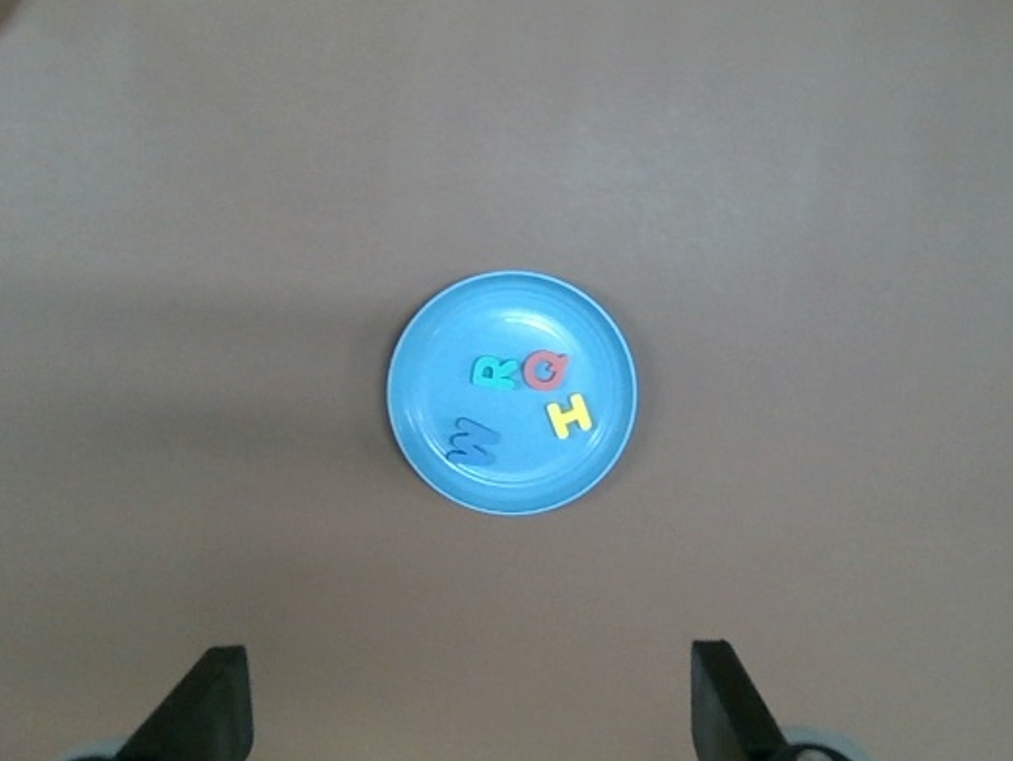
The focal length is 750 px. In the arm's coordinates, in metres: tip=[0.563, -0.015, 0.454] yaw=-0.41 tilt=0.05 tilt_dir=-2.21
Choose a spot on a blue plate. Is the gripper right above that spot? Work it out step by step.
Blue plate: pixel (511, 371)
Going straight down, the gripper lands at: (509, 360)
Offset right in the picture ≈ 0.002 m
Offset up in the picture ≈ -0.009 m
Picture right, in the arm's axes = (cos(yaw), sin(yaw)) = (cos(-0.41), sin(-0.41)) = (0.917, -0.399)
Picture up, in the arm's axes = (-sin(yaw), cos(yaw)) = (0.399, 0.917)
Move = offset right × picture right + offset up × picture up = 0.002 × (0.917, -0.399) + (-0.009) × (0.399, 0.917) = (-0.002, -0.009) m
Target = tip + move = (0.563, -0.015) + (-0.002, -0.009) = (0.561, -0.024) m
Distance to move = √((-0.002)² + (-0.009)²) = 0.009 m
Lined up (within 0.02 m)? 0.009 < 0.02, so yes
